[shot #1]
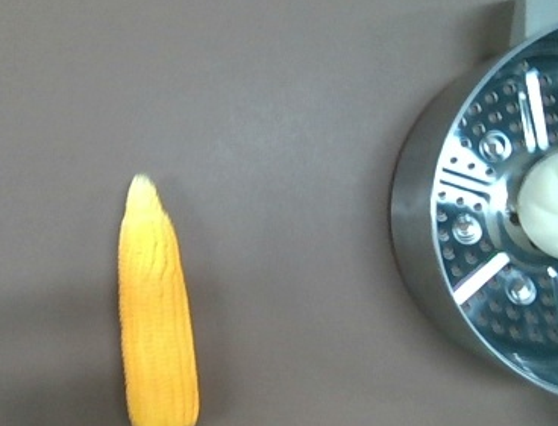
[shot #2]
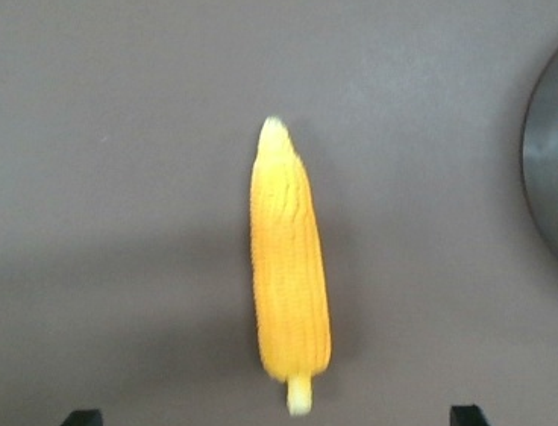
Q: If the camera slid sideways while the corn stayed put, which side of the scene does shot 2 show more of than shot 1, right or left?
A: Left
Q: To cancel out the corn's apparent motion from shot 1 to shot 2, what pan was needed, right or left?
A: Right
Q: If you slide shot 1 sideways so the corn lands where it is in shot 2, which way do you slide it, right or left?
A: Right
